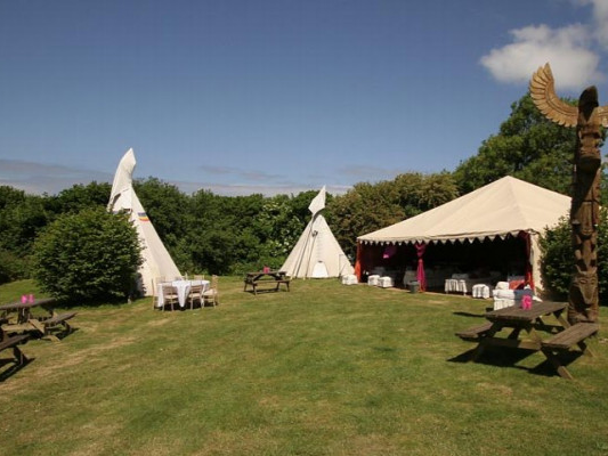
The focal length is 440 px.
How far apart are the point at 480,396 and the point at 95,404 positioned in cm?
405

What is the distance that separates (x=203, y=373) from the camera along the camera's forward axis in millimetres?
5737

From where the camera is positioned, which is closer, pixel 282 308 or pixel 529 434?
pixel 529 434

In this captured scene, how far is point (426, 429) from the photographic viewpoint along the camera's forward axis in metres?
3.72

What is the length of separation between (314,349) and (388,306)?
4406 millimetres

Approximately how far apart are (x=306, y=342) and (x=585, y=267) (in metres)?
4.26

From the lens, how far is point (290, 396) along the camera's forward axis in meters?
4.71

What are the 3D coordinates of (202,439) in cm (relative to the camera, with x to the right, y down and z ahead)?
(-86, 179, 377)

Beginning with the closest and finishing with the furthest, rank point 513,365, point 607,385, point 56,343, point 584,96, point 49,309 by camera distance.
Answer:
point 607,385
point 513,365
point 584,96
point 56,343
point 49,309

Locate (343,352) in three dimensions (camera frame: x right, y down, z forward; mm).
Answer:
(568, 1773, 6305)

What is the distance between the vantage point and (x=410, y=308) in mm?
10114

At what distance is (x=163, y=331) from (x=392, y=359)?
189 inches

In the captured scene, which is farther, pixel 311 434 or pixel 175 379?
pixel 175 379

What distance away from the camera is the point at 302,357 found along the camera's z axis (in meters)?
6.21

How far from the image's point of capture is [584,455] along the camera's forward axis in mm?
3149

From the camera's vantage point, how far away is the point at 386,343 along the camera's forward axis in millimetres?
6748

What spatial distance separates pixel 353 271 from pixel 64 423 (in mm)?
14047

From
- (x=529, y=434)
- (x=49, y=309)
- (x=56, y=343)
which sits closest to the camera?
(x=529, y=434)

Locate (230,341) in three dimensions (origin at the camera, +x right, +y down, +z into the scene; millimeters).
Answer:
(-1225, 1909, 7495)

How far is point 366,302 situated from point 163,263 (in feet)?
21.2

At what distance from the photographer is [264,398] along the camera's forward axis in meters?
4.69

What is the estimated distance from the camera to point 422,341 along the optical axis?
6.83 m

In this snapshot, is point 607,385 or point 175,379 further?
point 175,379
